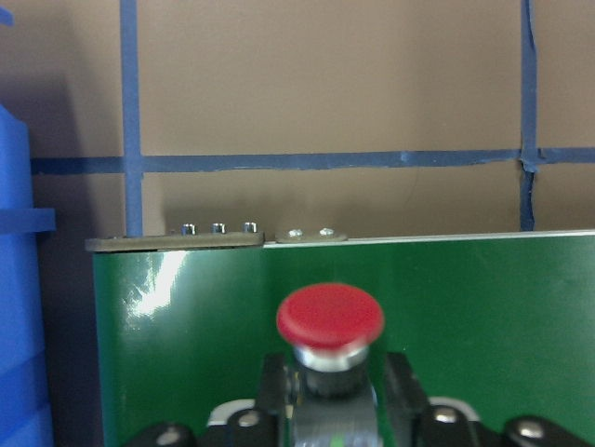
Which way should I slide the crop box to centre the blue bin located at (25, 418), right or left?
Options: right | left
left
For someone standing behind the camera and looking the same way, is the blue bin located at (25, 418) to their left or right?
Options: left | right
left
